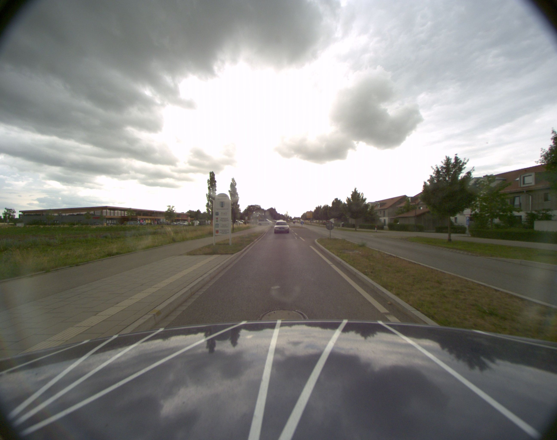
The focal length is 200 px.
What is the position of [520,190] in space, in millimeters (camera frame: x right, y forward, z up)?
(33751, 27398, 4422)

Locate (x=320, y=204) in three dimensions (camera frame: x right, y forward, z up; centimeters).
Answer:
(1471, 7030, 646)

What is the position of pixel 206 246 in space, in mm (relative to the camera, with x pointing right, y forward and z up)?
(-4498, 12046, -1474)

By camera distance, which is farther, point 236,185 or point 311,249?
point 236,185

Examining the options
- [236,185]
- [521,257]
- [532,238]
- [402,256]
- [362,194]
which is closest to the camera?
[402,256]

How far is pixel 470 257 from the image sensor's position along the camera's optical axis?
8.37 meters

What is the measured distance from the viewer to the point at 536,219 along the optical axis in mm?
24620

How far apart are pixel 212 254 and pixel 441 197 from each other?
15.5 m

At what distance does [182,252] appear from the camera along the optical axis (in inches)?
383

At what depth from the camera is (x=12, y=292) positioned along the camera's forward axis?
180 inches

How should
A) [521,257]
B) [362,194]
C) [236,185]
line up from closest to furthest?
[521,257] < [362,194] < [236,185]

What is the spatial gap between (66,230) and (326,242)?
47097 millimetres

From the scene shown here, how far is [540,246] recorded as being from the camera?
1208cm

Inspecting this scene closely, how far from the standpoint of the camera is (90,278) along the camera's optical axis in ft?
18.4

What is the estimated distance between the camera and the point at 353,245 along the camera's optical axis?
1083cm

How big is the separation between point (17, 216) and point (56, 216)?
1401 cm

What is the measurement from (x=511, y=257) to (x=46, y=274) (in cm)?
1795

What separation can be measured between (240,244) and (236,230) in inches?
672

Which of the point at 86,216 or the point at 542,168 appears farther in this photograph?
the point at 86,216

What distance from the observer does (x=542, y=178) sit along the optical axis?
8.98 metres

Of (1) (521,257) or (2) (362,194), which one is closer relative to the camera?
(1) (521,257)

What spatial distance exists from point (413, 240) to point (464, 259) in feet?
31.3

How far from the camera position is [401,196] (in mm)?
64234
